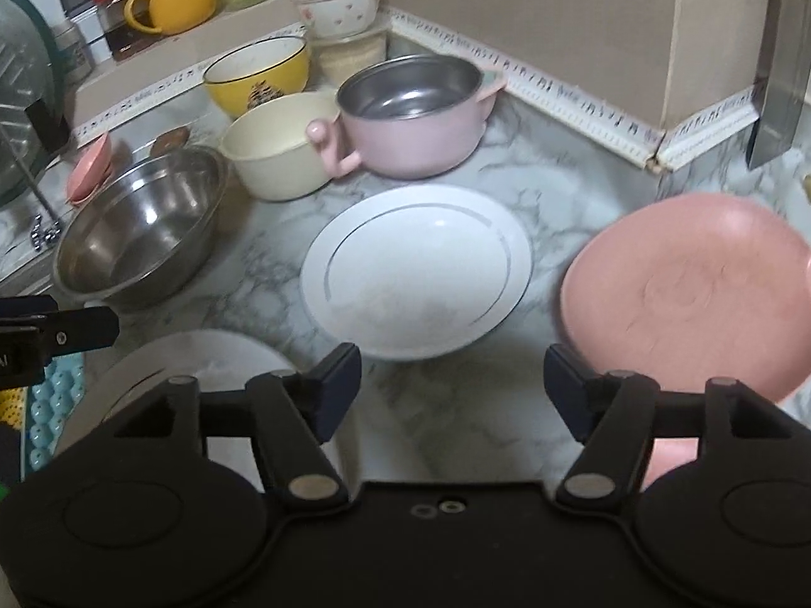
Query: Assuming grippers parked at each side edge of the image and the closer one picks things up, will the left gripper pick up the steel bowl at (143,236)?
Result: yes
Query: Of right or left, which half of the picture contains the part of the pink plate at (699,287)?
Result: right
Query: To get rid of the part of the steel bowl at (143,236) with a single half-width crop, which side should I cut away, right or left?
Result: left
